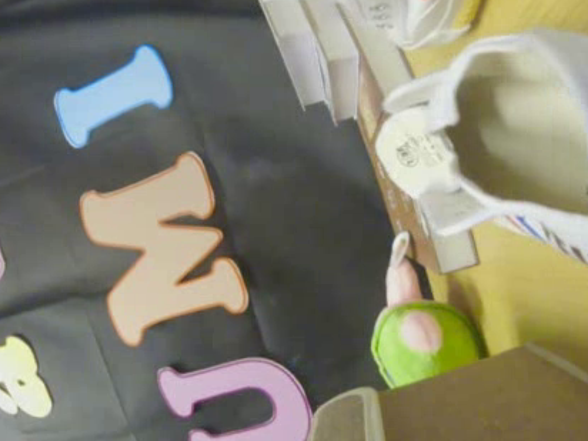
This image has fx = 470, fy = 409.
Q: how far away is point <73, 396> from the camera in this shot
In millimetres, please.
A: Approximately 1027 millimetres.
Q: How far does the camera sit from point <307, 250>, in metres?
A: About 0.939 metres.
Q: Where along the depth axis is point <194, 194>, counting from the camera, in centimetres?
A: That's 98.5 centimetres.
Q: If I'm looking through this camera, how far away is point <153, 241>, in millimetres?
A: 996 millimetres from the camera.
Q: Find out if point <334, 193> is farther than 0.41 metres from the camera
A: Yes.
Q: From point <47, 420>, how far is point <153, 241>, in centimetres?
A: Roughly 66.8 centimetres in a straight line.
